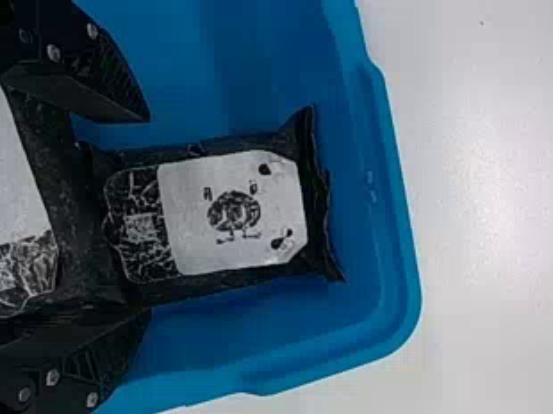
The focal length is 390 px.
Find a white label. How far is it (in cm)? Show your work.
Location: (232, 193)
Endpoints: (164, 222), (301, 202)
Span in pixels = sqrt((301 - 164)**2 + (222 - 202)**2) = 138 px
True span ~ 6.6 cm
Distance from the camera = focal length * true span / span in pixels = 390 * 6.6 / 138 = 18.7 cm
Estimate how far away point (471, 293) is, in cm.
24.7
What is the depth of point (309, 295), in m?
0.197
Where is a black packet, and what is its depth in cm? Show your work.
Location: (129, 173)
Endpoints: (106, 233), (328, 192)
Span in pixels = sqrt((328 - 106)**2 + (233 - 192)**2) = 226 px
True span ~ 11.0 cm
Distance from the camera = focal length * true span / span in pixels = 390 * 11.0 / 226 = 19.0 cm
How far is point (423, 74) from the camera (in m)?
0.242
